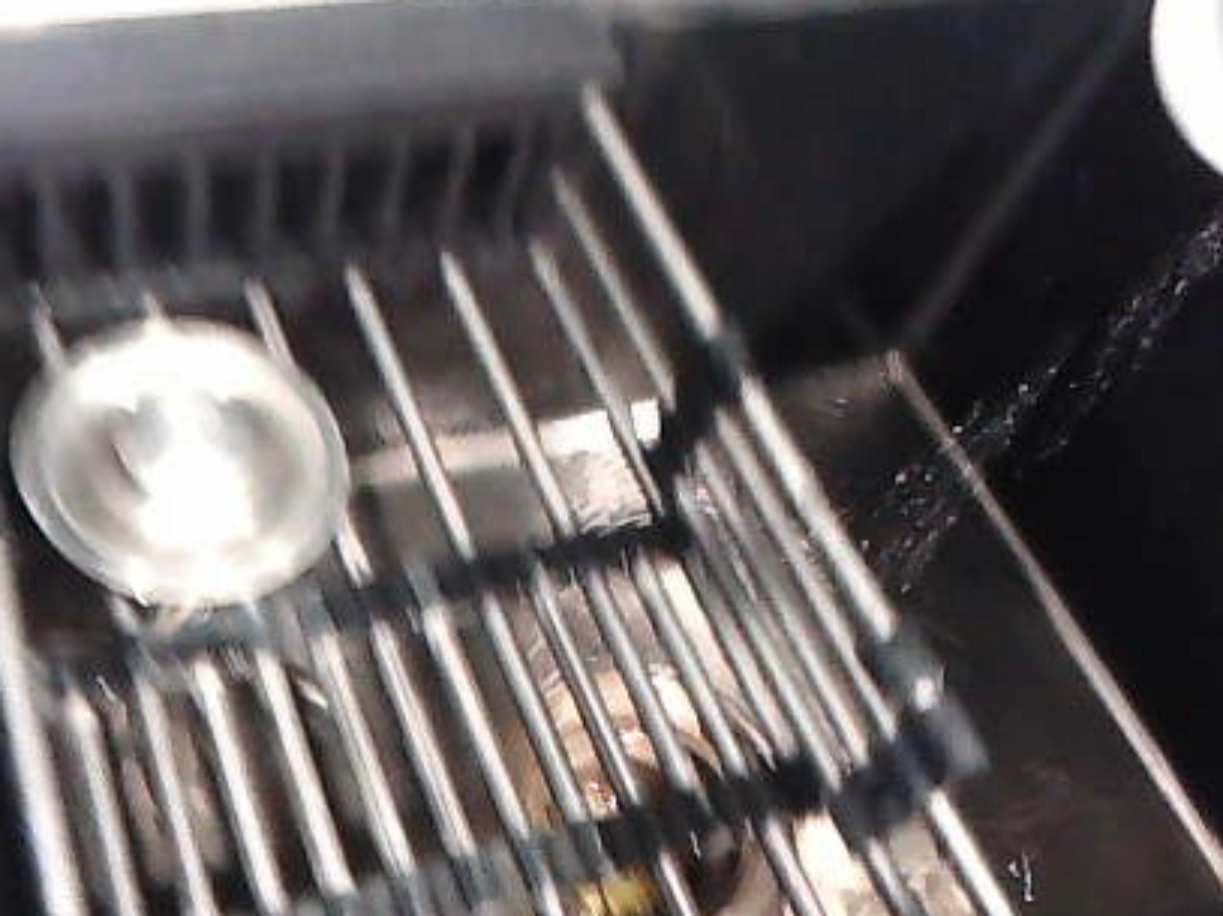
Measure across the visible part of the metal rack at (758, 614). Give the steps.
True size ≈ 19.3 cm
Edges: (19, 797), (887, 602)
Apparent size = √((887 - 19)² + (797 - 602)²) = 890 px
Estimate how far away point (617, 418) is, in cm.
41.3
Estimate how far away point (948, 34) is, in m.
0.466
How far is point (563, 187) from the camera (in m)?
0.419
